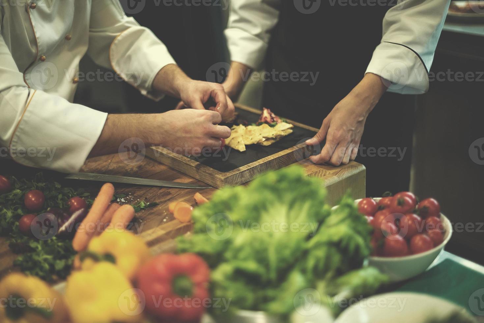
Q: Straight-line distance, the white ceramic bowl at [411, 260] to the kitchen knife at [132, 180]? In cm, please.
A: 56.0 centimeters
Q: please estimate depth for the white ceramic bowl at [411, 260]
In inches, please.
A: 36.6 inches
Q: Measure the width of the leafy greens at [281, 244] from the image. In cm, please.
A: 23.9 centimeters
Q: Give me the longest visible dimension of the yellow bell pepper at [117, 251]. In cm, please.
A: 8.8 centimeters
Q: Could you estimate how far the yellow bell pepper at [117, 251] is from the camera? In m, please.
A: 0.868 meters
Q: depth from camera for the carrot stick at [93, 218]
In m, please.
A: 1.069 meters
